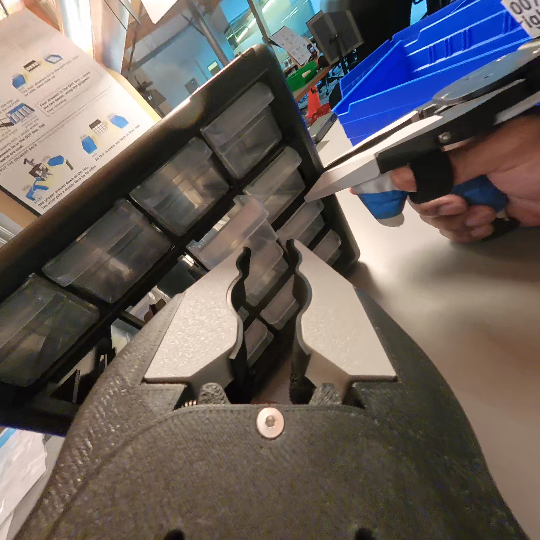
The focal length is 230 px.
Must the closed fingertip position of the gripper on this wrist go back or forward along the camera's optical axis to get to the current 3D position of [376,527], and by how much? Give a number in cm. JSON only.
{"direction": "back", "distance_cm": 11.5}

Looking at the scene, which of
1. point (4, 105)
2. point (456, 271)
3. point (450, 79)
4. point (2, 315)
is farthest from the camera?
point (4, 105)

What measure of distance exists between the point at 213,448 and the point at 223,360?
24 mm

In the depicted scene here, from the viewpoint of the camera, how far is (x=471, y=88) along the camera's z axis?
137mm

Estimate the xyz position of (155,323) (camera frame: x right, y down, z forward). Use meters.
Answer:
(-0.040, 0.019, 0.080)

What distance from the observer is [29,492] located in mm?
317

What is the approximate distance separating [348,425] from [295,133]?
0.184m

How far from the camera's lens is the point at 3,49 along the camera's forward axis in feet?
1.399

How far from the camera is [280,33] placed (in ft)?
7.666

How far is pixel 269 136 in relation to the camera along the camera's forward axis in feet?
0.556

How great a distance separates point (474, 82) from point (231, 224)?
0.181 meters

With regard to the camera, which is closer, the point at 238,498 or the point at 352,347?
the point at 238,498

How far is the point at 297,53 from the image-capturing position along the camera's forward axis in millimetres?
2317

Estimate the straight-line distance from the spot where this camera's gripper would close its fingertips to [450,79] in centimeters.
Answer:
28.5

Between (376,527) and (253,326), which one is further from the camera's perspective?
(253,326)

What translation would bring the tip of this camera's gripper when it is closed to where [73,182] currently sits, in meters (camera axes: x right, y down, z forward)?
(-0.378, -0.151, 0.283)

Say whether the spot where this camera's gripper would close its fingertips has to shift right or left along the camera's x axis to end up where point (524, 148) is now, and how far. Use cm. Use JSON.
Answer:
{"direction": "right", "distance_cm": 14.8}

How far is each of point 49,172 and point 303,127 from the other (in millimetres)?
504

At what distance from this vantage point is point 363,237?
0.953 feet

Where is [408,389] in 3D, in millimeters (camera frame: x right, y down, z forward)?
(37, 32, 60)

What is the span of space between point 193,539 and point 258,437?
17mm

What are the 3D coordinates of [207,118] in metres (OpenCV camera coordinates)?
(-0.037, -0.091, 0.136)

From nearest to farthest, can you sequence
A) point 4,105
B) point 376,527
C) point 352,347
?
1. point 376,527
2. point 352,347
3. point 4,105

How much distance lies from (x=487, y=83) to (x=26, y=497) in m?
0.651

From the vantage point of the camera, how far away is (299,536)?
0.120ft

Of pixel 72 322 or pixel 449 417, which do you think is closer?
pixel 449 417

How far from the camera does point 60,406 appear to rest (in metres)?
0.136
